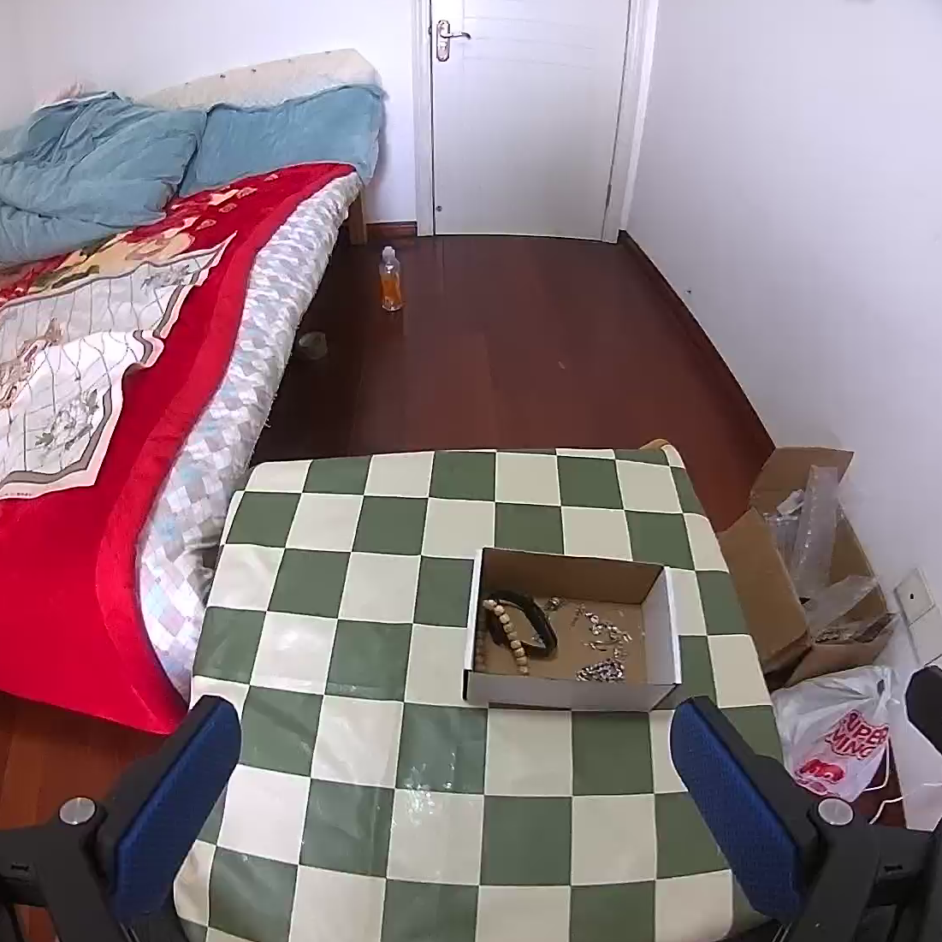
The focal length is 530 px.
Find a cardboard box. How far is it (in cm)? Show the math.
Position in the image: (636, 597)
Opposite edges: (568, 709), (582, 558)
Apparent size = √((582 − 568)² + (709 − 558)²) = 152 px
True size ≈ 14.0 cm
Depth = focal length × true size ÷ apparent size = 530 × 14.0 ÷ 152 = 48.8 cm
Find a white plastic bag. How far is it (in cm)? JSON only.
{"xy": [835, 720], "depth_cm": 69.1}
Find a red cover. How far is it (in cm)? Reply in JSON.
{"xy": [27, 597], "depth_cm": 48.5}
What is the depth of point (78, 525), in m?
0.508
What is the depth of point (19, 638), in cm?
52.8
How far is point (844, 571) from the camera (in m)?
0.879
